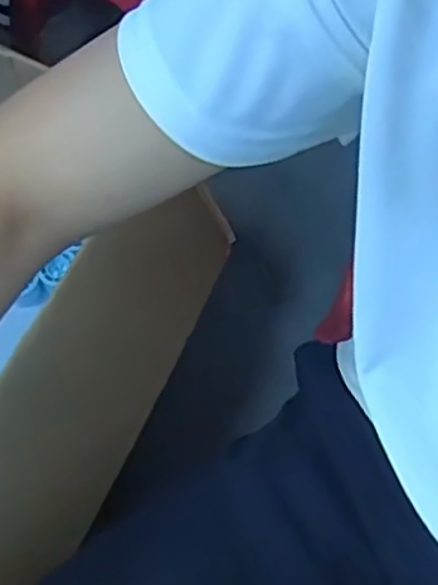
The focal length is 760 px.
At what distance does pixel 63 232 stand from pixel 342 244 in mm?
919

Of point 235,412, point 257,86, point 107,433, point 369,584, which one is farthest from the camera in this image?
point 235,412

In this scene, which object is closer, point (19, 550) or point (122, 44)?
point (122, 44)

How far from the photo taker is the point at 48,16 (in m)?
1.390

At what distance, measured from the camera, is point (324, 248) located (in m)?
1.219

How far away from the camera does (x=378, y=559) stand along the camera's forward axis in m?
0.536

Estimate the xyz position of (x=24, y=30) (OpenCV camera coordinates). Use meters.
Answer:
(-0.373, -0.503, 1.396)

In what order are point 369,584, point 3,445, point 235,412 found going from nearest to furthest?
point 369,584 → point 3,445 → point 235,412

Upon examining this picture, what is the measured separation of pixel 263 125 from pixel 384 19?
6.5 centimetres

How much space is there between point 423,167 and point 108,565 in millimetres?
378

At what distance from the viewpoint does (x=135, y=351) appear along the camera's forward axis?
83.1 cm

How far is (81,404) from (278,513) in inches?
12.18

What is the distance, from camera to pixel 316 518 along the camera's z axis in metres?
0.541

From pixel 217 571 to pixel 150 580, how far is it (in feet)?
0.153

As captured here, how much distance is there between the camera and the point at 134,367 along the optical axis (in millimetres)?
835

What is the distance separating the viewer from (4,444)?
72.5cm

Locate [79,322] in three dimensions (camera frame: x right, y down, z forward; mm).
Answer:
(-142, 30, 765)

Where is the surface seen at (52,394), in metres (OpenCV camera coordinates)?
(-0.169, 0.102, 0.757)

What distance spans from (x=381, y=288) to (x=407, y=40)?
13.7 centimetres

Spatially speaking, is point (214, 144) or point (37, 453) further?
point (37, 453)

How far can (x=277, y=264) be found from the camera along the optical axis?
1.198m

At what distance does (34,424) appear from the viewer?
747mm

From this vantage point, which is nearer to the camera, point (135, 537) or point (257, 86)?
point (257, 86)
